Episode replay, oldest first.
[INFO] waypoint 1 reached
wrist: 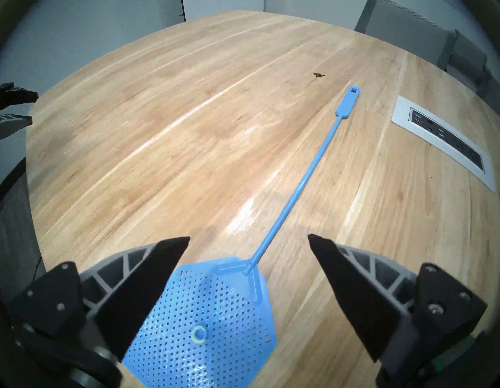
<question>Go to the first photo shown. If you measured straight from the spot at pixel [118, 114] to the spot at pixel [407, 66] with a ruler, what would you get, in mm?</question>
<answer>~749 mm</answer>
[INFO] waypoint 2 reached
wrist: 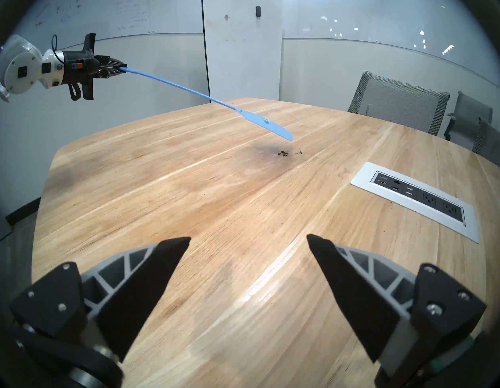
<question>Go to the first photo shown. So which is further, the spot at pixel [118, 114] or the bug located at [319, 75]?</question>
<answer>It's the bug located at [319, 75].</answer>
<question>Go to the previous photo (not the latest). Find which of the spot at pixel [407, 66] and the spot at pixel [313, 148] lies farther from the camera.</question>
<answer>It's the spot at pixel [407, 66].</answer>
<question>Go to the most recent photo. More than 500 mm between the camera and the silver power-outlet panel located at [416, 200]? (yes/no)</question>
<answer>No.</answer>
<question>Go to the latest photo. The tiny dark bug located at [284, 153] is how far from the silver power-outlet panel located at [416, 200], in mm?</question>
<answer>It comes to 277 mm.</answer>
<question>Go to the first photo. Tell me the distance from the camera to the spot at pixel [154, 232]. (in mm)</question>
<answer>Somewhere near 189 mm.</answer>
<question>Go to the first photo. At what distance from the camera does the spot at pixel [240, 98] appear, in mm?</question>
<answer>Estimated at 314 mm.</answer>
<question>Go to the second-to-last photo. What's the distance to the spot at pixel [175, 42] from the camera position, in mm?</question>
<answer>Depth: 482 mm.</answer>
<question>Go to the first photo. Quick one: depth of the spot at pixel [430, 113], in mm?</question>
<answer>Roughly 322 mm.</answer>
